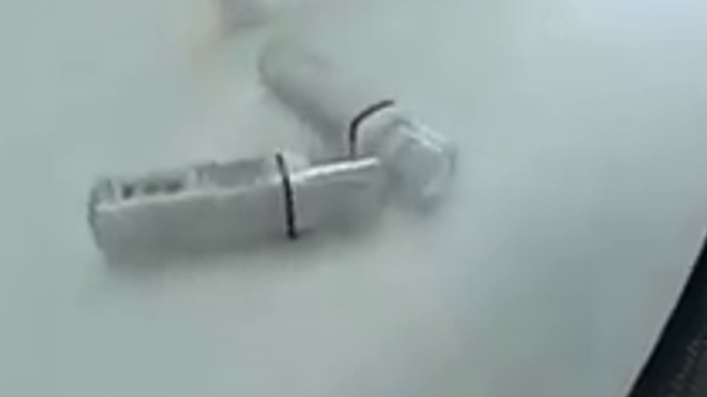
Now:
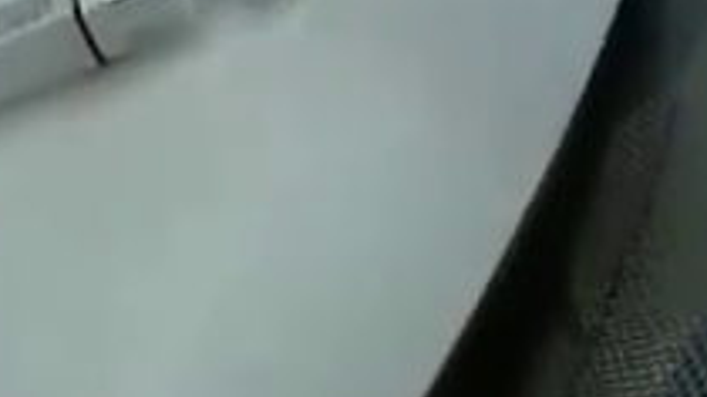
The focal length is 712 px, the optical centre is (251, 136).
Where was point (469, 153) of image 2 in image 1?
[586, 350]
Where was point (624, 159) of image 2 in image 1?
[699, 366]
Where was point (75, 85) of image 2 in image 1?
[263, 248]
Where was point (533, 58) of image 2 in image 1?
[637, 284]
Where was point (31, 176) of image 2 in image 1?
[221, 314]
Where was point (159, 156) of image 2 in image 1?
[339, 318]
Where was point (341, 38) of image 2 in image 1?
[491, 249]
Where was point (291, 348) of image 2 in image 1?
out of view
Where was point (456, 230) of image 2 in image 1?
out of view
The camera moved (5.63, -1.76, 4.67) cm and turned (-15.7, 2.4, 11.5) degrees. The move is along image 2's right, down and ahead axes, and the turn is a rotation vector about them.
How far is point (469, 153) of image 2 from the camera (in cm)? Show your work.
Same point in image 1: (586, 350)
Lens distortion: too large to triangulate
Depth by eye ≈ 20.1 cm
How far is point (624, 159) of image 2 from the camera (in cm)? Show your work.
Same point in image 1: (699, 366)
Lens distortion: too large to triangulate
Depth by eye ≈ 19.0 cm
